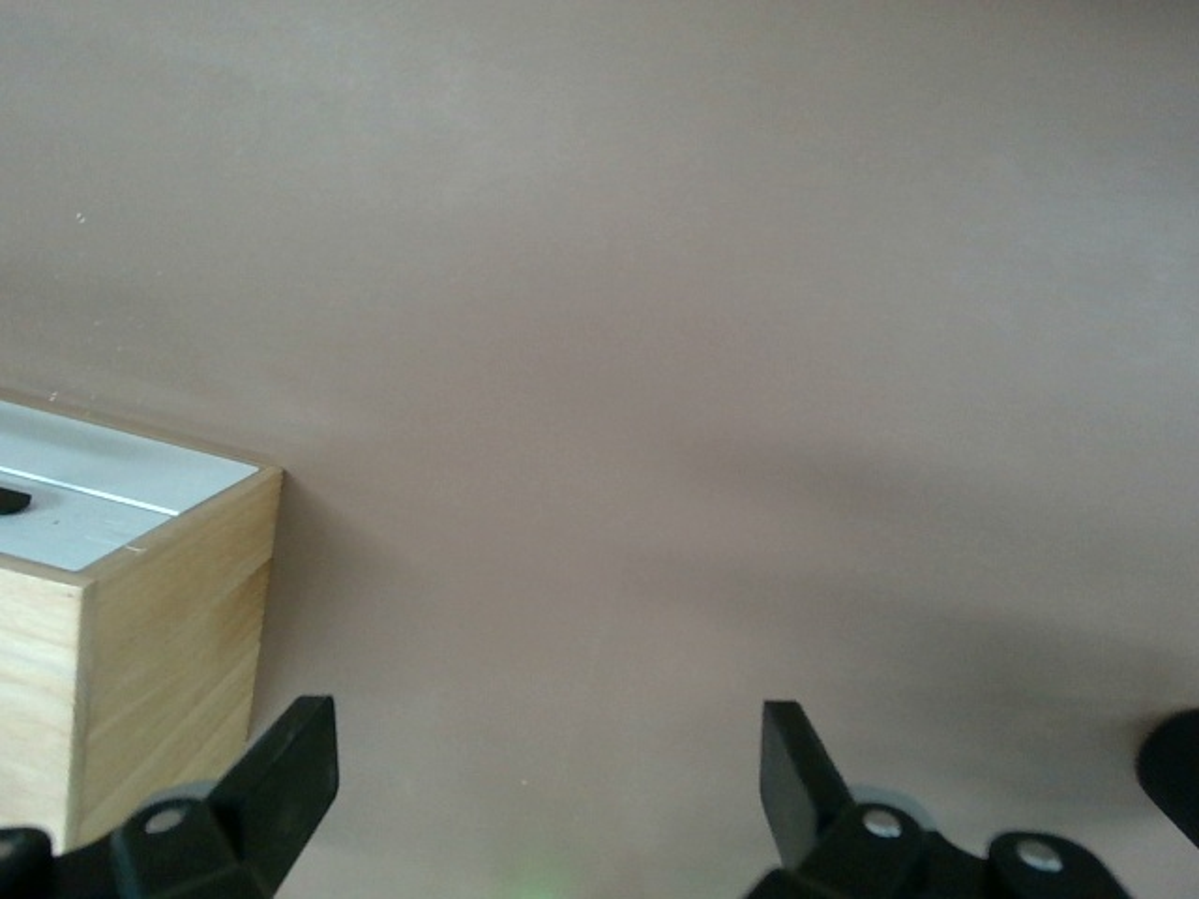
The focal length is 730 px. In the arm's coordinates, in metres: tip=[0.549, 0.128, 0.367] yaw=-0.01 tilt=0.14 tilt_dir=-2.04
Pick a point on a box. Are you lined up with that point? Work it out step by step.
Box: pixel (135, 560)
Where the gripper would land: (615, 413)
Offset right in the image ≈ -0.251 m
Offset up in the image ≈ -0.049 m
Image right, in the arm's axes = (cos(yaw), sin(yaw)) = (cos(-0.01), sin(-0.01)) = (1.000, -0.010)
Image up, in the arm's axes = (-sin(yaw), cos(yaw)) = (0.010, 1.000)
Move = offset right · image right + offset up · image up = -0.251 · (1.000, -0.010) + (-0.049) · (0.010, 1.000) = (-0.251, -0.046) m
Goal = tip + move = (0.549, 0.128) + (-0.251, -0.046) = (0.298, 0.082) m
Length of the move = √((-0.251)² + (-0.046)²) = 0.255 m
Lined up (within 0.02 m)? 0.255 ≥ 0.02, so no
